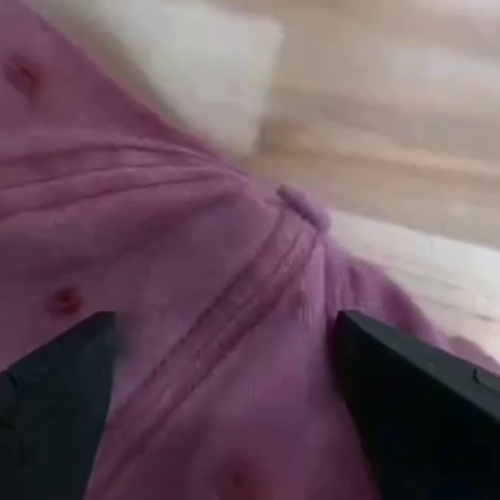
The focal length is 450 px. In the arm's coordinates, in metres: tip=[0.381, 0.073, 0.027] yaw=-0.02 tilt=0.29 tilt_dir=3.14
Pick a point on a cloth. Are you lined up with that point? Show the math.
Cloth: at (57, 213)
Spot straight below the gripper: (244, 301)
Gap right in the picture ≈ -0.058 m
Gap up in the picture ≈ 0.019 m
Picture right, in the arm's axes = (cos(yaw), sin(yaw)) = (cos(-0.02), sin(-0.02)) = (1.000, -0.020)
Picture up, in the arm's axes = (-sin(yaw), cos(yaw)) = (0.020, 1.000)
Move = gap right * picture right + gap up * picture up = -0.058 * (1.000, -0.020) + 0.019 * (0.020, 1.000) = (-0.058, 0.020) m
New position = tip + move = (0.381, 0.073) + (-0.058, 0.020) = (0.323, 0.093) m
Distance to move = sqrt((-0.058)^2 + 0.020^2) = 0.061 m
Lined up (within 0.02 m)? 0.061 >= 0.02, so no
